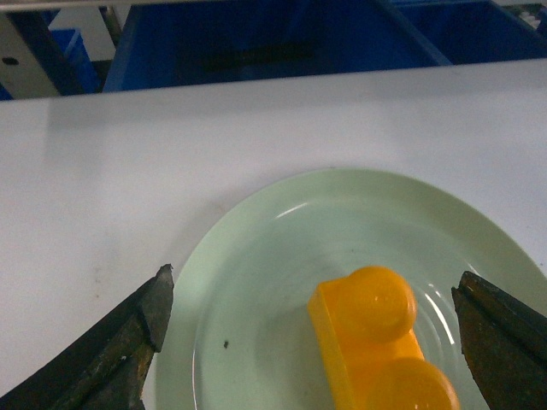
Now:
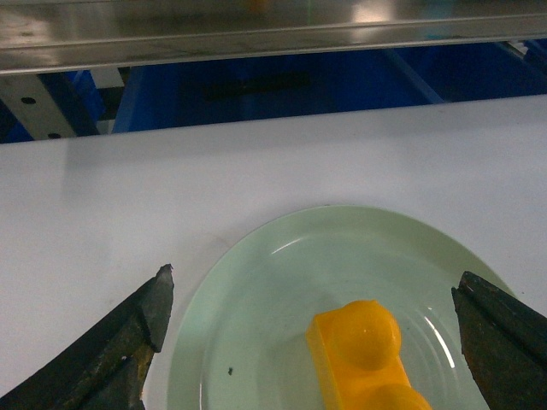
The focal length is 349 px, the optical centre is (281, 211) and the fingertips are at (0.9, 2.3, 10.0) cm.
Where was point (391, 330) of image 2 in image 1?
[406, 298]
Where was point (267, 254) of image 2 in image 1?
[266, 221]
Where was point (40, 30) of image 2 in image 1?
out of view
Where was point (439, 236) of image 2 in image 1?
[452, 202]
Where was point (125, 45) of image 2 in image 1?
out of view
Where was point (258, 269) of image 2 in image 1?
[256, 237]
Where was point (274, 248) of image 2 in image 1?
[274, 214]
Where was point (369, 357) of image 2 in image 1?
[380, 329]
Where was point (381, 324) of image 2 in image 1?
[394, 292]
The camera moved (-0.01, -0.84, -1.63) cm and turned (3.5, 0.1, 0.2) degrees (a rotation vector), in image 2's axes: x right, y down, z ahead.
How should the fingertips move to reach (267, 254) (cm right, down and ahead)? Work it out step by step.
Match in image 1: (266, 221)
Lens distortion: small
Corrected for the turn = (266, 221) rotated by (-3.5, -0.1, -0.2) degrees = (265, 242)
Shift in y = 242 - 254 = -12 px
Pixels from centre = 242 - 211 = 31 px
Depth = (focal length * move down - pixels from centre * move ahead) / shift = (349 * (-0.84) - 31 * (-1.63)) / (-12) = (-293.16 - (-50.53)) / (-12) = -242.63 / (-12) = 20.2 cm
Right of the camera = (x - centre x) * depth / focal length = (267 - 281) * 20.2 / 349 = -0.8 cm
Down from the camera = (y - centre y) * depth / focal length = (254 - 211) * 20.2 / 349 = 2.5 cm
From the fingertips = (right, down, depth) - fingertips = (-0.8, 2.5, 20.2) - (0.9, 2.3, 10.0) = (-1.7, 0.2, 10.2) cm
Would closing now pinch that exact spot? no
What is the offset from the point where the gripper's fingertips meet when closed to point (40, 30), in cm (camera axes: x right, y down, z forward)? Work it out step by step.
Match in image 1: out of view, so can't triangulate
Depth by eye: about 18.4 cm
Right of the camera = (x - centre x) * depth / focal length = (40 - 281) * 18.4 / 349 = -12.7 cm
Down from the camera = (y - centre y) * depth / focal length = (30 - 211) * 18.4 / 349 = -9.5 cm
From the fingertips = (right, down, depth) - fingertips = (-12.7, -9.5, 18.4) - (0.9, 2.3, 10.0) = (-13.6, -11.8, 8.4) cm
Would closing now pinch that exact spot? no
